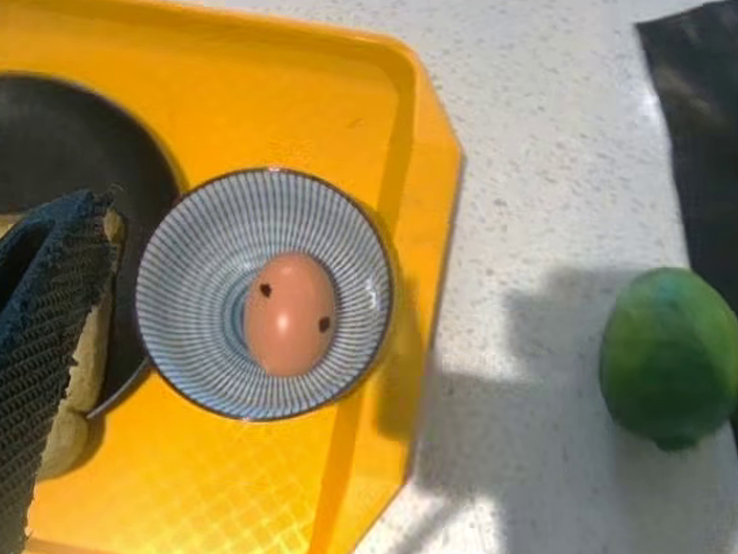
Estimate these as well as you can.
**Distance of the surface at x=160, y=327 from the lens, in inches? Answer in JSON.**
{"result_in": 15.5}

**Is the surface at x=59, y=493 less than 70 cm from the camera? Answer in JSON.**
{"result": true}

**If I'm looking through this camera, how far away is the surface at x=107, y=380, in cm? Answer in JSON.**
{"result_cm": 41.8}

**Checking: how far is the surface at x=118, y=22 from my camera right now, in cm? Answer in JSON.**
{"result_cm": 48.9}

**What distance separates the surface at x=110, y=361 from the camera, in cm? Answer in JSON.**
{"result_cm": 42.1}

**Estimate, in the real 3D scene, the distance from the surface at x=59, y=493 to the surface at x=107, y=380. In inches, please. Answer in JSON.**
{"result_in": 2.4}

